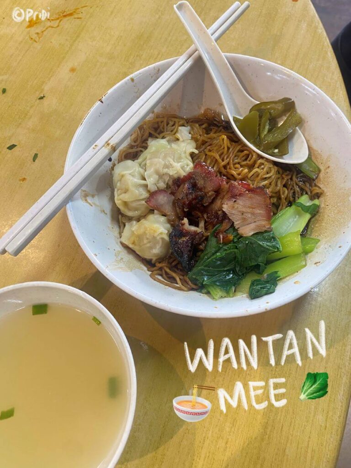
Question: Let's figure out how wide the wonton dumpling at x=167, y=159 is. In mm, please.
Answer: 38 mm

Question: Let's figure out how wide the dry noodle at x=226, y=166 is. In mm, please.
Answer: 156 mm

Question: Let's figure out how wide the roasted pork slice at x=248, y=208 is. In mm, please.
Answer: 41 mm

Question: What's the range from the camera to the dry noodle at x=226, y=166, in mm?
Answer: 353 mm

